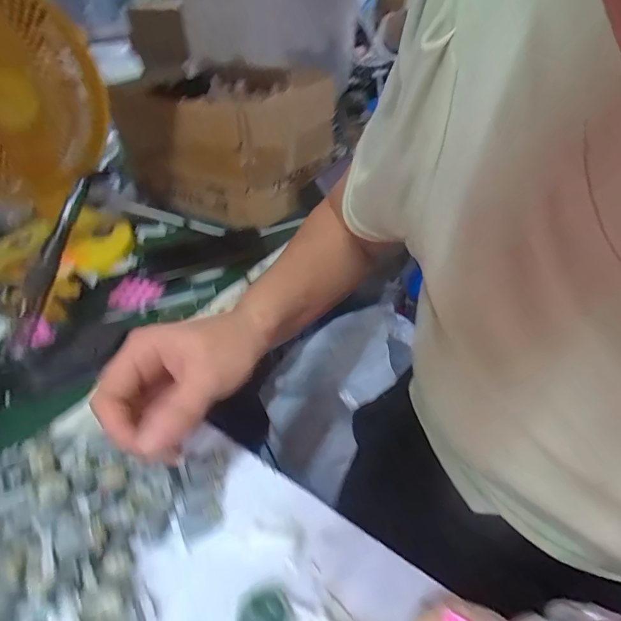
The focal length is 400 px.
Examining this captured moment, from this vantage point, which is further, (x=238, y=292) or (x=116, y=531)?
(x=238, y=292)

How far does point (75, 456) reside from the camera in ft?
1.090

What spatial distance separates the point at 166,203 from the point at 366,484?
559mm

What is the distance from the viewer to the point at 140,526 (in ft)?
0.959

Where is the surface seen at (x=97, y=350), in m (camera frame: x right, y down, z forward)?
(-0.228, 0.043, 0.428)

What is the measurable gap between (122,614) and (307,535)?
0.128 m

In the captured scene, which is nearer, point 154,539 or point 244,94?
point 154,539

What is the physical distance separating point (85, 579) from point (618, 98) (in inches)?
15.26

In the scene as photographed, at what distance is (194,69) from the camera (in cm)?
75.3

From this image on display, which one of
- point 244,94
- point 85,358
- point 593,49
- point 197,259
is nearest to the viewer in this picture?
point 593,49

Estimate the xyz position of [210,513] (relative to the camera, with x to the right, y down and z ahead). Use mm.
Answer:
(-76, 154, 303)

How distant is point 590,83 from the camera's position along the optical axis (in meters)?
0.172

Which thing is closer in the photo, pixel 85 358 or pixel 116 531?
pixel 116 531

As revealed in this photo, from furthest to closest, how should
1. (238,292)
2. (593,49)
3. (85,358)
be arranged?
(238,292) → (85,358) → (593,49)

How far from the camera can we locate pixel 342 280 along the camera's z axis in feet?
1.308

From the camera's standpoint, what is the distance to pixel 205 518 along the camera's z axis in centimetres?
30.4

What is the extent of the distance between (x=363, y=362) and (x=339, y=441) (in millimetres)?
247

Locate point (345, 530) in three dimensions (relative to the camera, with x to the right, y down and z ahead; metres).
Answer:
(0.027, 0.166, 0.302)

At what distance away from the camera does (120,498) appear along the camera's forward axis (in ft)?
0.980

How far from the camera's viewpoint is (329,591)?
271mm

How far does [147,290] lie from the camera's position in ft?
1.686

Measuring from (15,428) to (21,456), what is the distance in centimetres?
7.4

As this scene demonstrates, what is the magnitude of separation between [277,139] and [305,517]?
0.508 m
